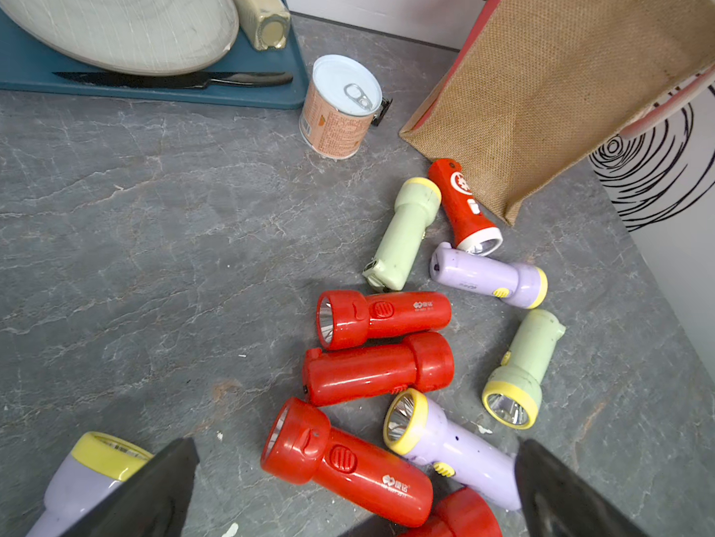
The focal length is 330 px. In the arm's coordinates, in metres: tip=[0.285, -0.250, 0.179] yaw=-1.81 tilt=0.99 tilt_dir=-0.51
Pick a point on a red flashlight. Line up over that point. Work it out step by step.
Red flashlight: pixel (310, 451)
Going straight down, the gripper lands at: (273, 447)
Offset right in the picture ≈ 0.023 m
Offset up in the picture ≈ -0.002 m
Picture right, in the arm's axes = (cos(yaw), sin(yaw)) = (cos(-1.81), sin(-1.81)) = (-0.237, -0.972)
Picture up, in the arm's axes = (-sin(yaw), cos(yaw)) = (0.972, -0.237)
Move = offset right * picture right + offset up * picture up = 0.023 * (-0.237, -0.972) + (-0.002) * (0.972, -0.237) = (-0.007, -0.022) m
Target = tip + move = (0.285, -0.250) + (-0.007, -0.022) = (0.278, -0.272) m
Length of the move = sqrt((-0.007)^2 + (-0.022)^2) = 0.023 m
Lined up already (within 0.02 m)? 0.023 >= 0.02, so no
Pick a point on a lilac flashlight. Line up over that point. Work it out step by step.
Lilac flashlight: pixel (515, 281)
Going straight down, the gripper lands at: (273, 447)
Offset right in the picture ≈ 0.233 m
Offset up in the picture ≈ 0.142 m
Picture right, in the arm's axes = (cos(yaw), sin(yaw)) = (cos(-1.81), sin(-1.81)) = (-0.237, -0.972)
Picture up, in the arm's axes = (-sin(yaw), cos(yaw)) = (0.972, -0.237)
Move = offset right * picture right + offset up * picture up = 0.233 * (-0.237, -0.972) + 0.142 * (0.972, -0.237) = (0.083, -0.260) m
Target = tip + move = (0.285, -0.250) + (0.083, -0.260) = (0.368, -0.510) m
Length of the move = sqrt(0.083^2 + (-0.260)^2) = 0.273 m
Lined up already (within 0.02 m)? 0.273 >= 0.02, so no
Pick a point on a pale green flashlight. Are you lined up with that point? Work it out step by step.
Pale green flashlight: pixel (386, 271)
Going straight down, the gripper lands at: (273, 447)
Offset right in the picture ≈ 0.087 m
Offset up in the picture ≈ 0.130 m
Picture right, in the arm's axes = (cos(yaw), sin(yaw)) = (cos(-1.81), sin(-1.81)) = (-0.237, -0.972)
Picture up, in the arm's axes = (-sin(yaw), cos(yaw)) = (0.972, -0.237)
Move = offset right * picture right + offset up * picture up = 0.087 * (-0.237, -0.972) + 0.130 * (0.972, -0.237) = (0.106, -0.115) m
Target = tip + move = (0.285, -0.250) + (0.106, -0.115) = (0.391, -0.365) m
Length of the move = sqrt(0.106^2 + (-0.115)^2) = 0.156 m
Lined up (within 0.02 m)? 0.156 >= 0.02, so no
